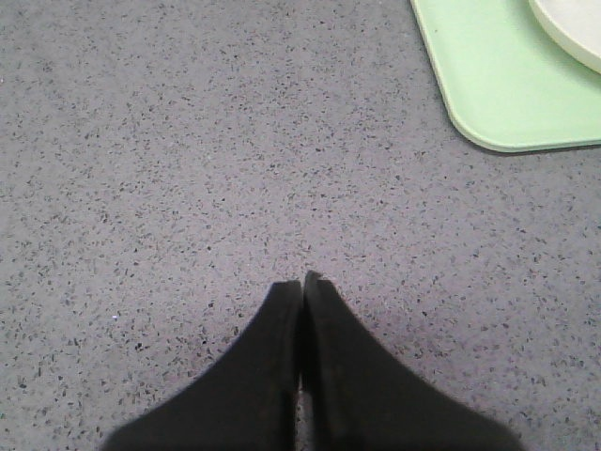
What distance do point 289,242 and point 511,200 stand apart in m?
0.136

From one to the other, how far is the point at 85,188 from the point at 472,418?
0.888ft

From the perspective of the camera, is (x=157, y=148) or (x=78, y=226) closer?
(x=78, y=226)

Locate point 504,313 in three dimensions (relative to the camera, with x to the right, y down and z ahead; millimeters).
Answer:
(108, 57, 245)

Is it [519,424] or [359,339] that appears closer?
[359,339]

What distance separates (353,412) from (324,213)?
21.1 centimetres

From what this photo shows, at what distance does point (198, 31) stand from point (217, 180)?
0.134 m

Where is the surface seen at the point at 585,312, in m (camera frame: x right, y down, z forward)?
(0.150, 0.057, 0.245)

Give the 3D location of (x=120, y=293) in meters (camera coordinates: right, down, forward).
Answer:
(-0.097, 0.048, 0.249)

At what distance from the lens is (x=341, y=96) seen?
1.039 ft

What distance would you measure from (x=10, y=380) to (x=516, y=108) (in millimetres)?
334

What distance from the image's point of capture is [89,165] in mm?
289

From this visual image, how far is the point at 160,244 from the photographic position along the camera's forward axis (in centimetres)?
26.3

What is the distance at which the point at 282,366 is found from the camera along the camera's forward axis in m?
0.077

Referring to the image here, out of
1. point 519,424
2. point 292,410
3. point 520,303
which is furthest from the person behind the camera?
point 520,303

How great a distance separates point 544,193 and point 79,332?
0.274m

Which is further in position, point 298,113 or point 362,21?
point 362,21

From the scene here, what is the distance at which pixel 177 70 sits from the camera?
0.328m

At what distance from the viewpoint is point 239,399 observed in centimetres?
6.6

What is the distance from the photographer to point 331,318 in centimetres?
9.6

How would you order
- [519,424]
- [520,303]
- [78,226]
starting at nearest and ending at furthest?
[519,424], [520,303], [78,226]

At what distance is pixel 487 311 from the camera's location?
246 mm

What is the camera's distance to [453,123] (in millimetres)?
306
